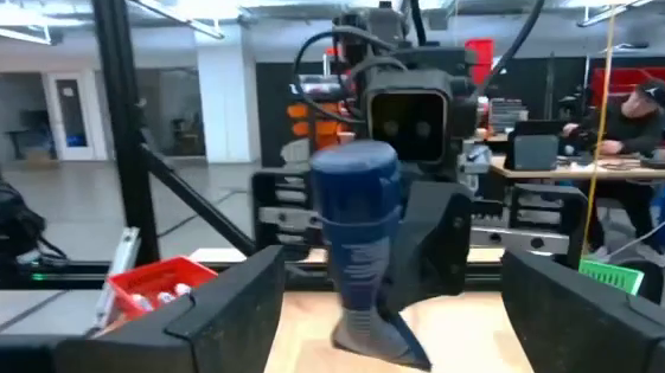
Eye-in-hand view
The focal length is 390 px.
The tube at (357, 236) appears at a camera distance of 13.5 cm.
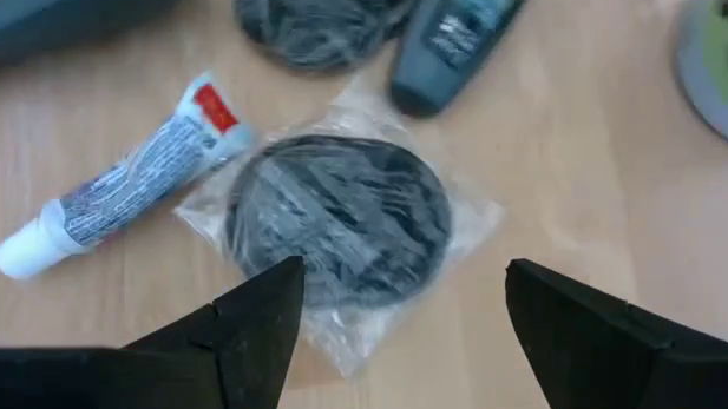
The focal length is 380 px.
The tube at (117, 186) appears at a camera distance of 13.7 cm.
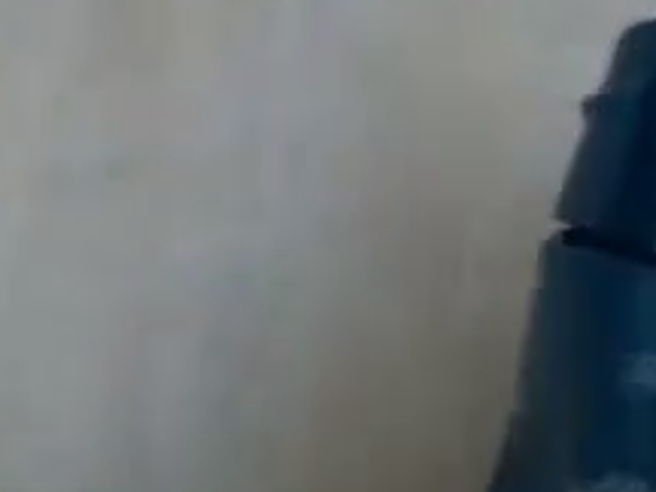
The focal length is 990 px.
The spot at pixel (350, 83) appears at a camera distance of 12.0 cm.
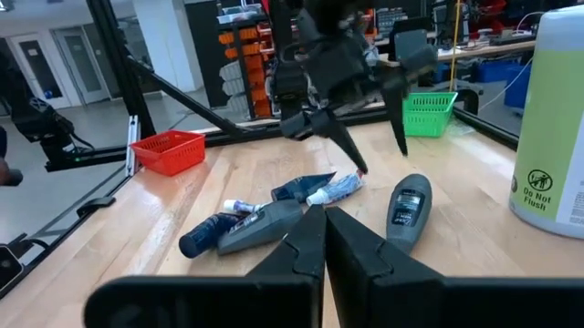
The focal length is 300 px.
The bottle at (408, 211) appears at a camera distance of 33.1 cm.
